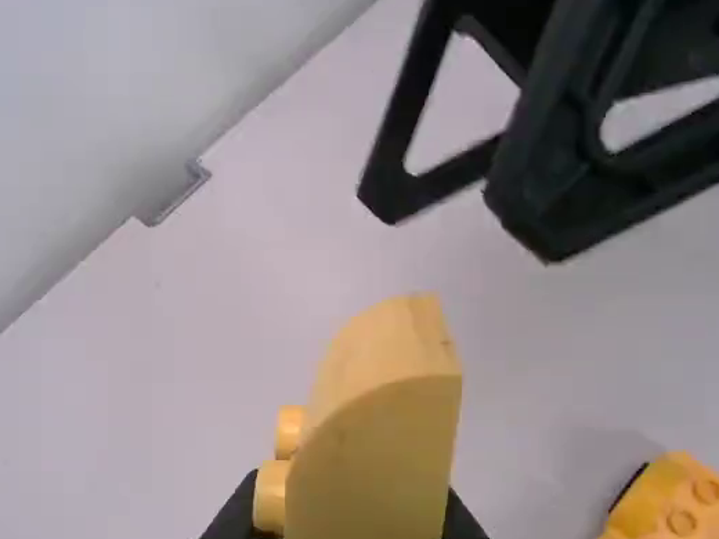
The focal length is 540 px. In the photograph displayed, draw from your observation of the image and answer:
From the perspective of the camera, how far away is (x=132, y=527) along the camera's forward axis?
0.278 m

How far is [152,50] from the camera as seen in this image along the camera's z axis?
1.338 feet

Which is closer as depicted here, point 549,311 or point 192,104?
point 549,311

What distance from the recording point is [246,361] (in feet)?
1.049

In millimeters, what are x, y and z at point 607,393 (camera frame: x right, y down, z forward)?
(117, 58, 254)

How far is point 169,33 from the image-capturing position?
1.347 feet

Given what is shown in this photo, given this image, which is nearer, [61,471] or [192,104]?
[61,471]

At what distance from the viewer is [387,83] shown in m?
0.432

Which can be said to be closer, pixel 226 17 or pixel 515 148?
pixel 515 148

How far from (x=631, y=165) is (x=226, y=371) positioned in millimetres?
281

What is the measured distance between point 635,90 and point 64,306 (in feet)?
1.281

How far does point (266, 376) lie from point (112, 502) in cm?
11.0

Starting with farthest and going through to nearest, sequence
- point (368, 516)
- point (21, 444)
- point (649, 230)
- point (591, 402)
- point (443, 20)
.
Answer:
point (21, 444), point (649, 230), point (591, 402), point (443, 20), point (368, 516)

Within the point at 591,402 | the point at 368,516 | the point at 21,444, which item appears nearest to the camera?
the point at 368,516

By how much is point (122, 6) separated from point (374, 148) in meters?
0.323

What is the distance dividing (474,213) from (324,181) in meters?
0.113

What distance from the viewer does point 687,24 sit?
0.125 meters

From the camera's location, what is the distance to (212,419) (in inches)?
11.93

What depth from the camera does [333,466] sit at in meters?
0.060

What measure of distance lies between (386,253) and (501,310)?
8.1 centimetres

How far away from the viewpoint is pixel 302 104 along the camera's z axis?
1.471 ft

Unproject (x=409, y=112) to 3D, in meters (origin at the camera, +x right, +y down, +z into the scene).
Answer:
(0.014, -0.043, 0.151)

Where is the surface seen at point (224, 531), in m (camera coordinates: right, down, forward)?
(-0.017, 0.034, 0.067)
